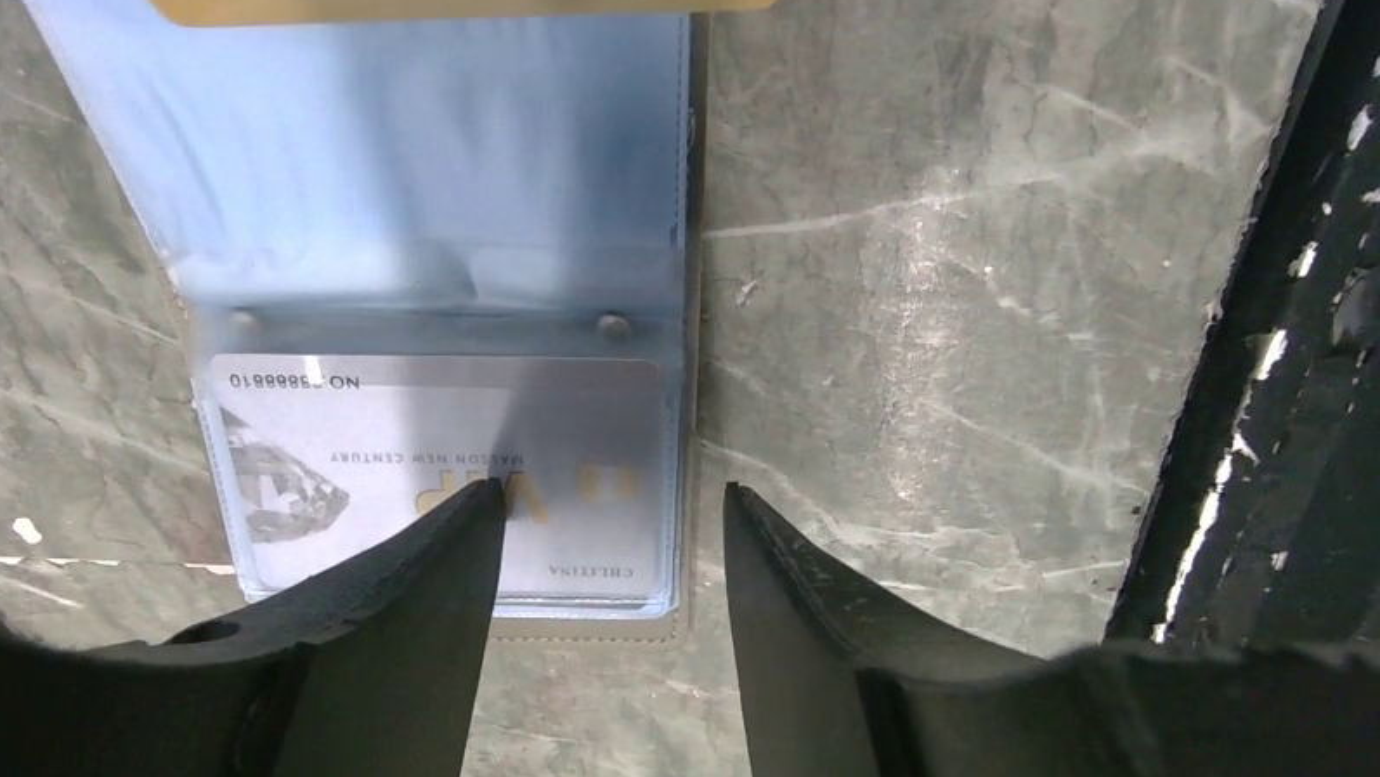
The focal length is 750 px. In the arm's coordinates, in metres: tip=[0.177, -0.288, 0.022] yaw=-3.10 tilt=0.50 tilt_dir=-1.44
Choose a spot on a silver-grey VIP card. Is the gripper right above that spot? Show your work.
Silver-grey VIP card: pixel (361, 436)
Going straight down, the gripper lands at: (612, 496)
Error right in the image ~ -0.049 m
Error up in the image ~ 0.012 m
Image right, in the arm's axes = (cos(yaw), sin(yaw)) = (cos(-3.10), sin(-3.10)) = (-0.999, -0.042)
Image up, in the arm's axes = (-sin(yaw), cos(yaw)) = (0.042, -0.999)
Move = error right * image right + error up * image up = -0.049 * (-0.999, -0.042) + 0.012 * (0.042, -0.999) = (0.049, -0.010) m
Goal = tip + move = (0.177, -0.288) + (0.049, -0.010) = (0.226, -0.298) m
Length of the move = sqrt(0.049**2 + (-0.010)**2) = 0.050 m
Lined up (within 0.02 m)? 0.050 >= 0.02, so no
